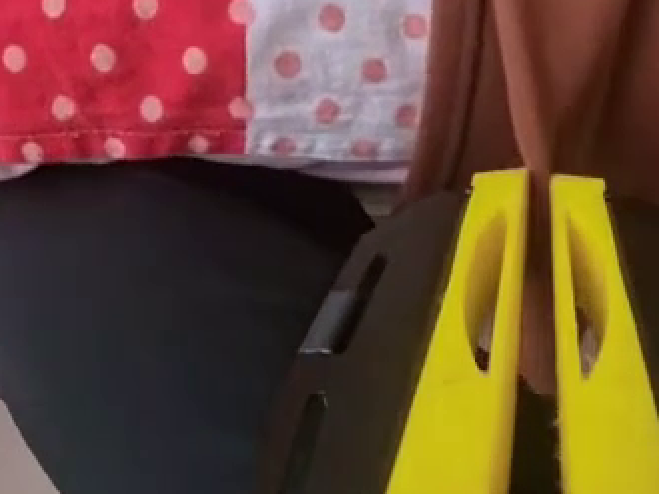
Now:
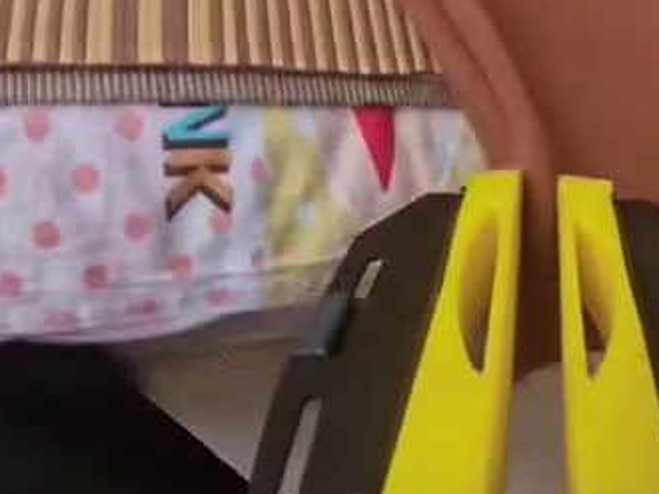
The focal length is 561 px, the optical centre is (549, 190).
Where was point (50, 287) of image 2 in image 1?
[357, 119]
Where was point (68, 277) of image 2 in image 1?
[376, 111]
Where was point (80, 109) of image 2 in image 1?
out of view
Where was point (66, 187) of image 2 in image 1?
[390, 31]
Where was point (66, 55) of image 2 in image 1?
out of view
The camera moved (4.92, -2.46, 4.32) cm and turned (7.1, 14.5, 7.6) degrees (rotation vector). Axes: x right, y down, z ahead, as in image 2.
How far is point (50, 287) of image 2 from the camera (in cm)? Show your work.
Match in image 1: (357, 119)
Lens distortion: too large to triangulate
Depth ≈ 16.1 cm
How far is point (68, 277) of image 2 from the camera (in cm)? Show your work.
Match in image 1: (376, 111)
Lens distortion: too large to triangulate
Depth ≈ 16.5 cm
